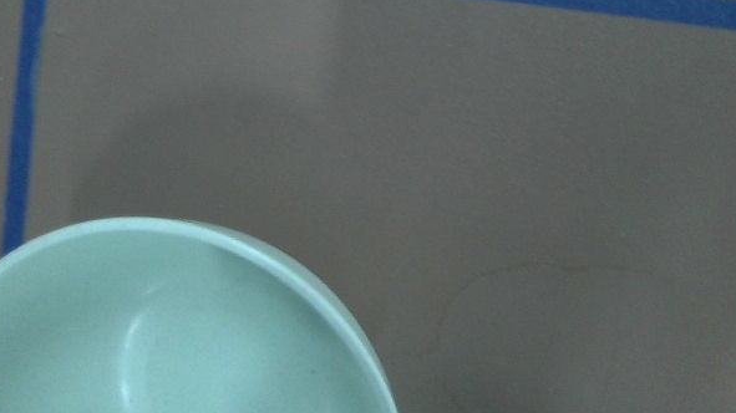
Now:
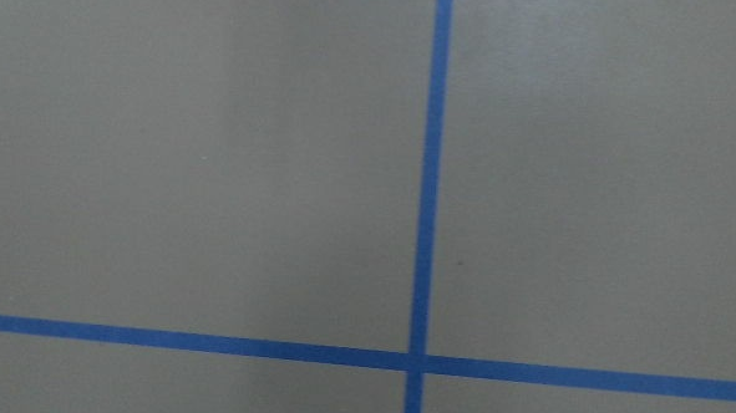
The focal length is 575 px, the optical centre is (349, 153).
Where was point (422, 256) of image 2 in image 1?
out of view
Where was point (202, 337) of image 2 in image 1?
out of view
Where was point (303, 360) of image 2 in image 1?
out of view
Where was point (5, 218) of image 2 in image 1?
out of view
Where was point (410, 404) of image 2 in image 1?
out of view
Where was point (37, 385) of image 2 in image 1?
out of view
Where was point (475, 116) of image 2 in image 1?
out of view
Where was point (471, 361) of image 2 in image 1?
out of view
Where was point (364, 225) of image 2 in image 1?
out of view
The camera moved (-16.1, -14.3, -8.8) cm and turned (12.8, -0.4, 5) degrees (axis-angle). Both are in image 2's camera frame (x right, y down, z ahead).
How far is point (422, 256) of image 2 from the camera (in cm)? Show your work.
In image 1: out of view, so can't triangulate
Depth ≈ 33.4 cm
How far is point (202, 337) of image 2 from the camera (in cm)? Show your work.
In image 1: out of view, so can't triangulate
Depth ≈ 34.7 cm
